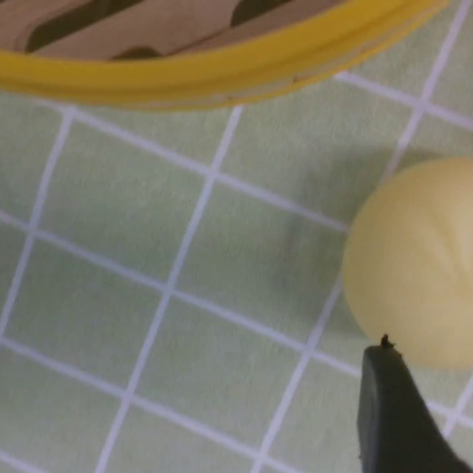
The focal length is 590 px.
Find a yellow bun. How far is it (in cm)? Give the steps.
Location: (456, 263)
Opposite edges: (455, 158), (455, 367)
Apparent size = 367 - 158 = 209 px
Real size: about 5.7 cm
Depth = focal length * real size / apparent size = 590 * 5.7 / 209 = 16.1 cm
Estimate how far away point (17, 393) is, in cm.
22.6
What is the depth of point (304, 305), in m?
0.194
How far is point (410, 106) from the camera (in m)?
0.176
